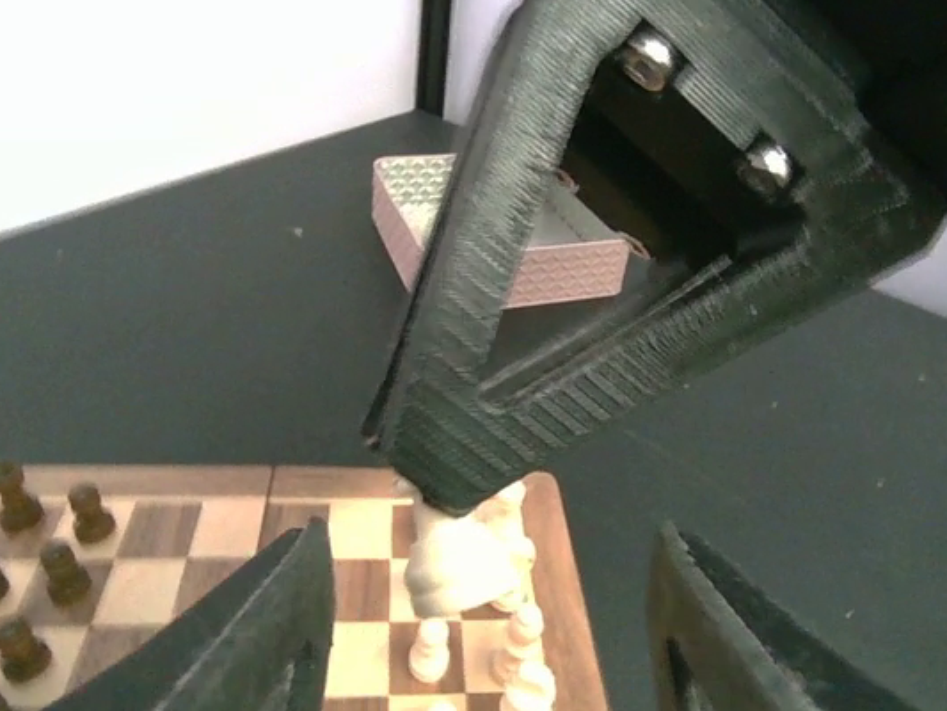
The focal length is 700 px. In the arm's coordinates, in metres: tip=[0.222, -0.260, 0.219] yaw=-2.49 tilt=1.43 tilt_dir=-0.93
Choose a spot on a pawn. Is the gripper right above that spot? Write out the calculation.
Pawn: pixel (20, 511)
Where the gripper would land: (492, 568)
Error right in the image ≈ -0.187 m
Error up in the image ≈ 0.139 m
Image right, in the arm's axes = (cos(yaw), sin(yaw)) = (cos(-2.49), sin(-2.49)) = (-0.795, -0.606)
Image up, in the arm's axes = (-sin(yaw), cos(yaw)) = (0.606, -0.795)
Move = error right × image right + error up × image up = -0.187 × (-0.795, -0.606) + 0.139 × (0.606, -0.795) = (0.233, 0.003) m
Goal = tip + move = (0.222, -0.260) + (0.233, 0.003) = (0.455, -0.257) m
Length of the move = √(0.233² + 0.003²) = 0.233 m
Lined up (within 0.02 m)? 0.233 ≥ 0.02, so no
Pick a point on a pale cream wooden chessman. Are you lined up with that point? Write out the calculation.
Pale cream wooden chessman: pixel (530, 695)
Where the gripper would land: (492, 568)
Error right in the image ≈ 0.028 m
Error up in the image ≈ 0.059 m (measured parallel to the ground, though from here the point appears below the landing spot)
Image right, in the arm's axes = (cos(yaw), sin(yaw)) = (cos(-2.49), sin(-2.49)) = (-0.795, -0.606)
Image up, in the arm's axes = (-sin(yaw), cos(yaw)) = (0.606, -0.795)
Move = error right × image right + error up × image up = 0.028 × (-0.795, -0.606) + 0.059 × (0.606, -0.795) = (0.013, -0.064) m
Goal = tip + move = (0.222, -0.260) + (0.013, -0.064) = (0.235, -0.324) m
Length of the move = √(0.013² + (-0.064)²) = 0.065 m
Lined up (within 0.02 m)? 0.065 ≥ 0.02, so no
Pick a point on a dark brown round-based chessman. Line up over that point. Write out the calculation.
Dark brown round-based chessman: pixel (96, 527)
Where the gripper would land: (492, 568)
Error right in the image ≈ -0.153 m
Error up in the image ≈ 0.136 m
Image right, in the arm's axes = (cos(yaw), sin(yaw)) = (cos(-2.49), sin(-2.49)) = (-0.795, -0.606)
Image up, in the arm's axes = (-sin(yaw), cos(yaw)) = (0.606, -0.795)
Move = error right × image right + error up × image up = -0.153 × (-0.795, -0.606) + 0.136 × (0.606, -0.795) = (0.204, -0.015) m
Goal = tip + move = (0.222, -0.260) + (0.204, -0.015) = (0.426, -0.275) m
Length of the move = √(0.204² + (-0.015)²) = 0.205 m
Lined up to begin with (within 0.02 m)? 0.205 ≥ 0.02, so no
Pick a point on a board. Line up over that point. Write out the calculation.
Board: pixel (190, 519)
Where the gripper would land: (492, 568)
Error right in the image ≈ -0.119 m
Error up in the image ≈ 0.150 m
Image right, in the arm's axes = (cos(yaw), sin(yaw)) = (cos(-2.49), sin(-2.49)) = (-0.795, -0.606)
Image up, in the arm's axes = (-sin(yaw), cos(yaw)) = (0.606, -0.795)
Move = error right × image right + error up × image up = -0.119 × (-0.795, -0.606) + 0.150 × (0.606, -0.795) = (0.186, -0.047) m
Goal = tip + move = (0.222, -0.260) + (0.186, -0.047) = (0.408, -0.307) m
Length of the move = √(0.186² + (-0.047)²) = 0.192 m
Lined up to begin with (within 0.02 m)? 0.192 ≥ 0.02, so no
